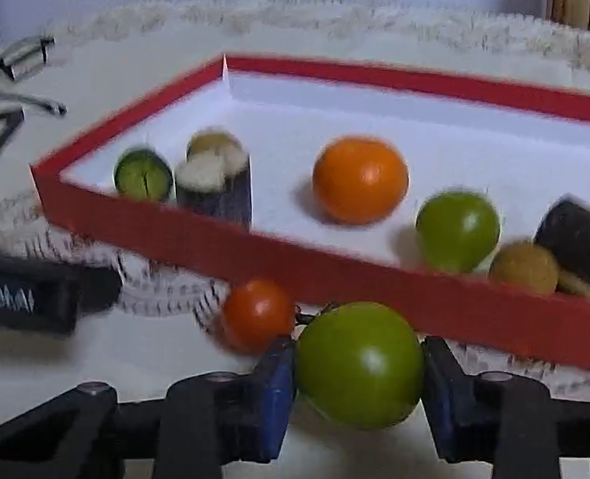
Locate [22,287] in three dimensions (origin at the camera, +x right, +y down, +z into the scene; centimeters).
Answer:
(-8.1, 1.5, 16.0)

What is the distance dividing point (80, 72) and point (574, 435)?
0.537 m

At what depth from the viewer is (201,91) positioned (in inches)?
14.88

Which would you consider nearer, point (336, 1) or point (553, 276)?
point (553, 276)

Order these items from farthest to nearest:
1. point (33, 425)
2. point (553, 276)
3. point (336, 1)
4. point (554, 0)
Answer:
point (554, 0) > point (336, 1) > point (553, 276) > point (33, 425)

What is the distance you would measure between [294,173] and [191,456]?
24.4cm

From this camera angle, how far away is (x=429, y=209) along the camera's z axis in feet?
0.739

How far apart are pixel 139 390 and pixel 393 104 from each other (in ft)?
0.792

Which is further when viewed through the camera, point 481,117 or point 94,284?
point 481,117

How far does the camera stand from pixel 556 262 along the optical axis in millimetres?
199

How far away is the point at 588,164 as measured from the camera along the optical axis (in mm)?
295

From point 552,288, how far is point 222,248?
12.4 centimetres

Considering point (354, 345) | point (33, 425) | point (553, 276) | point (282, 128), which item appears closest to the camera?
point (33, 425)

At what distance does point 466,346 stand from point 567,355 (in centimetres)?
3.6

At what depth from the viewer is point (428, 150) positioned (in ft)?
1.044

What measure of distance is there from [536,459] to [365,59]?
45.2 centimetres

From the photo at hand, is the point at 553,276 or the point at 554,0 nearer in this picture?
the point at 553,276

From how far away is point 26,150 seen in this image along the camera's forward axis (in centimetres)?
37.0

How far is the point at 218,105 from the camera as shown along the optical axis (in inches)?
15.55

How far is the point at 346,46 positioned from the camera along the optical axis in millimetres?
509

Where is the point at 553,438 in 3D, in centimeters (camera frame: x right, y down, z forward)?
(3.5, 2.8, 7.1)

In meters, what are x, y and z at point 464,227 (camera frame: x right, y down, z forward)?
(0.064, -0.004, 0.216)

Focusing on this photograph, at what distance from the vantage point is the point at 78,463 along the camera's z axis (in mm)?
70
